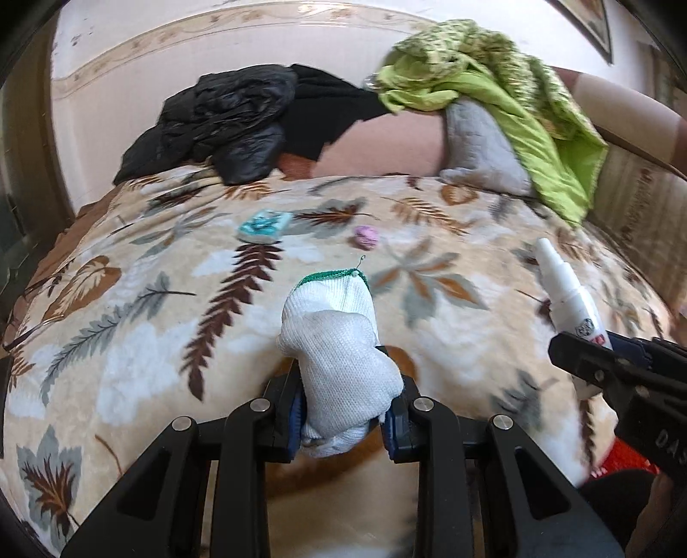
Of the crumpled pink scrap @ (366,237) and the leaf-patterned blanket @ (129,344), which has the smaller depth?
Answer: the leaf-patterned blanket
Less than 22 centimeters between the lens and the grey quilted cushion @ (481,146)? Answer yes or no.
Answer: no
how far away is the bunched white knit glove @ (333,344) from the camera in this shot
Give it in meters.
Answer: 0.083 meters
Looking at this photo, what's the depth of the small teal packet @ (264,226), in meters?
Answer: 0.340 meters
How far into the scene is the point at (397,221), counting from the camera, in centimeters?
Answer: 40.6 centimeters
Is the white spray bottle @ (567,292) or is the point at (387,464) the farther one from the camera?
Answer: the point at (387,464)
